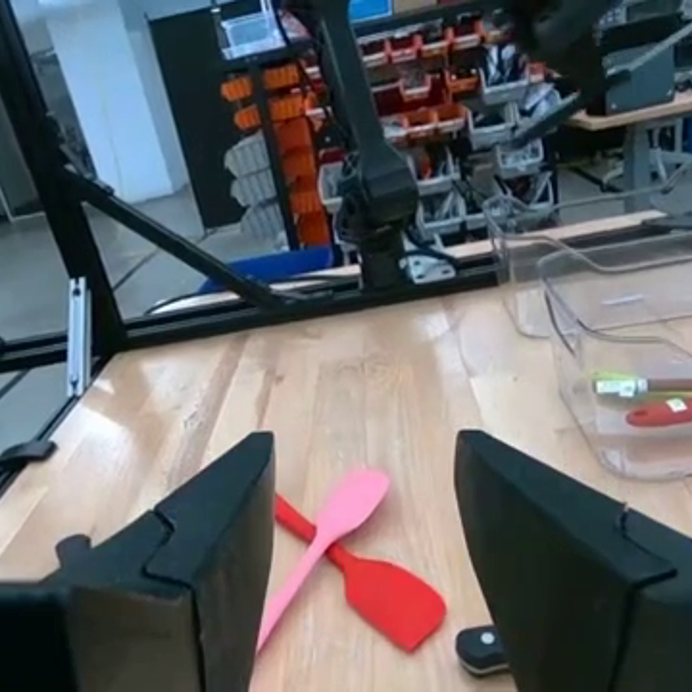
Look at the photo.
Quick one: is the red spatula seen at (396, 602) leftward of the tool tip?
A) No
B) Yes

A)

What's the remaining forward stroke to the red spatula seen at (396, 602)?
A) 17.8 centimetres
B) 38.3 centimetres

A)

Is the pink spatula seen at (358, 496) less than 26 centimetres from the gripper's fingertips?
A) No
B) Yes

A)

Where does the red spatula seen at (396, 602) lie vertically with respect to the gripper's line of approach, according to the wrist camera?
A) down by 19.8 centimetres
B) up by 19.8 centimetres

A)

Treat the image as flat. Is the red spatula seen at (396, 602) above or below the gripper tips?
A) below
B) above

A)

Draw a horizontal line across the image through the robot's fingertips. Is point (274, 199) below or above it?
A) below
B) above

B)

